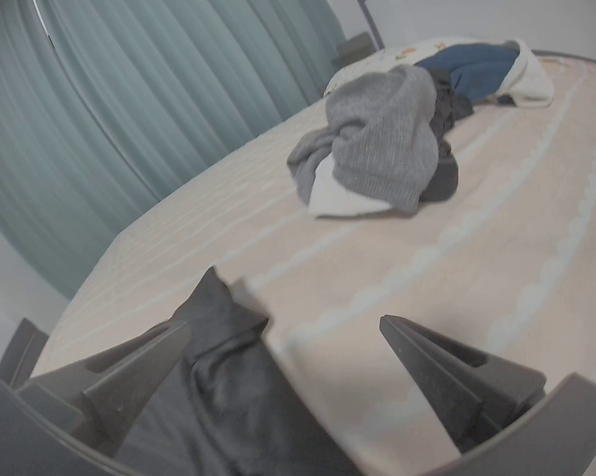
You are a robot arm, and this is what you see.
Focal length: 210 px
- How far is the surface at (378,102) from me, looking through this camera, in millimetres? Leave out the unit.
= 174
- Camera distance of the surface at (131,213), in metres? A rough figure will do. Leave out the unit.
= 1.20
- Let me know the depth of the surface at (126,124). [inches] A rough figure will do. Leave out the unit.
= 36
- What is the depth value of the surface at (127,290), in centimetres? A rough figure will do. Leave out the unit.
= 36
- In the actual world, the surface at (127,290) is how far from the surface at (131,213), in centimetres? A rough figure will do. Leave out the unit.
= 121
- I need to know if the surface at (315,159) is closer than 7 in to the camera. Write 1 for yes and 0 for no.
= 0
